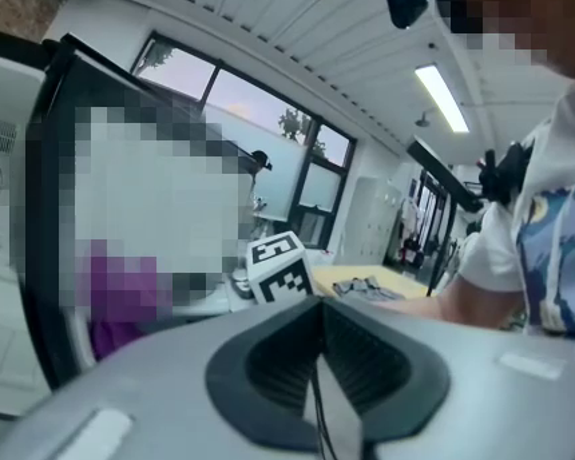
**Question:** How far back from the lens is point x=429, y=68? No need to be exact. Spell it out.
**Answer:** Ninety-six centimetres.

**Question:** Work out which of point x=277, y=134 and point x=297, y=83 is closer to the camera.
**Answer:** Point x=297, y=83.

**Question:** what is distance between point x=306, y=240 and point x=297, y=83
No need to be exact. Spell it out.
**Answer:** Two hundred twenty-six centimetres.

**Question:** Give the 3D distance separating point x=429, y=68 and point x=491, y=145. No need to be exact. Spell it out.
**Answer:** One hundred seventy-eight centimetres.

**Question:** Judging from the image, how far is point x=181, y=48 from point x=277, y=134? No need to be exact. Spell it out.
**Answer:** One hundred fifty-nine centimetres.

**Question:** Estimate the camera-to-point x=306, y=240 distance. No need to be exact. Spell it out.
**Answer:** Three hundred twenty-one centimetres.

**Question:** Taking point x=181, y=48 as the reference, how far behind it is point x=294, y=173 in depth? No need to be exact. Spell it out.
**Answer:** One hundred nineteen centimetres.

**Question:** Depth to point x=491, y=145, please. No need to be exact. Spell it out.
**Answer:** One hundred sixty-eight centimetres.

